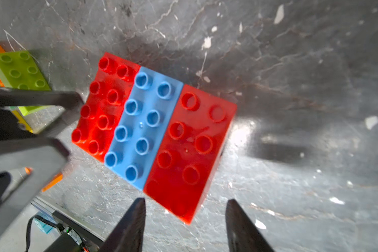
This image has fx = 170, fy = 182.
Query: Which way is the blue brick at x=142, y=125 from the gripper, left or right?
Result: left
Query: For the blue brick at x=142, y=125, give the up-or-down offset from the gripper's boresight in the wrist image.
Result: 3.6cm up
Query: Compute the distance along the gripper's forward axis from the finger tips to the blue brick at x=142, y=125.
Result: 2.2cm
